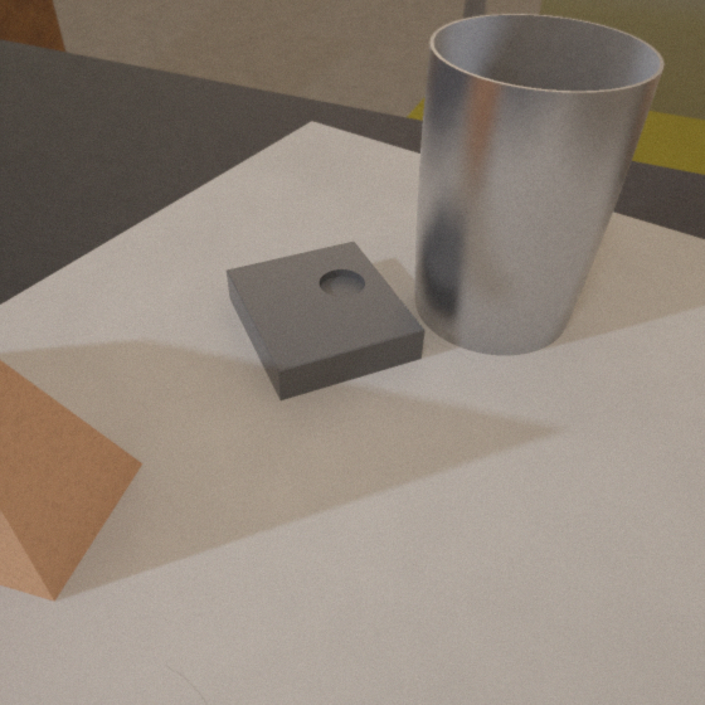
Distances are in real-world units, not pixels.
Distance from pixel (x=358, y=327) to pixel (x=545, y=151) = 9 cm
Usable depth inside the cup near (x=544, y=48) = 10 cm
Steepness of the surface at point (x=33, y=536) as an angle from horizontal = 90°
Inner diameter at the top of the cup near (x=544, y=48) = 7 cm
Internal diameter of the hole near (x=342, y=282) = 2 cm
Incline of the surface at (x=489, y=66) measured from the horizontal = 89°
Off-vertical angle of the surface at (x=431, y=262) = 3°
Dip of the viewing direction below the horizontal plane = 43°
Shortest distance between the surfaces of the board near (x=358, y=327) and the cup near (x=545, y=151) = 1 cm
